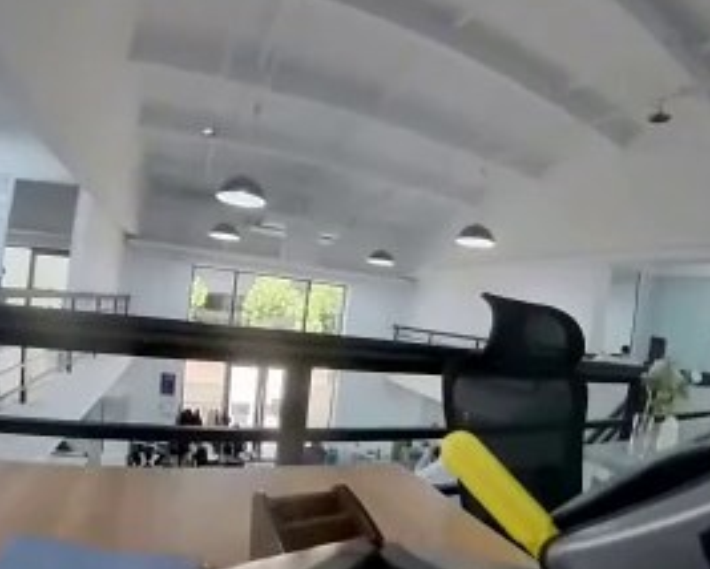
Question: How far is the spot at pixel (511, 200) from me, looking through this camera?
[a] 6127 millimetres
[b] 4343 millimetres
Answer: a

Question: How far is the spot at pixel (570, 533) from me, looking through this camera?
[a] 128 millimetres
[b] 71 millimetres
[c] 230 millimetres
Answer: a

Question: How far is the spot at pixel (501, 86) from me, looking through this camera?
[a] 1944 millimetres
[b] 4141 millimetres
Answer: b

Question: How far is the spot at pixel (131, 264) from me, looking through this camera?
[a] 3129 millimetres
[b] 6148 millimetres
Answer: b

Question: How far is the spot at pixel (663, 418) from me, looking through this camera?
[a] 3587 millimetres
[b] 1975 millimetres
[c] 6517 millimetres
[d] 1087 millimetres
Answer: d

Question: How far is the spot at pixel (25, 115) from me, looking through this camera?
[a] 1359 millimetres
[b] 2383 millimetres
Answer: b

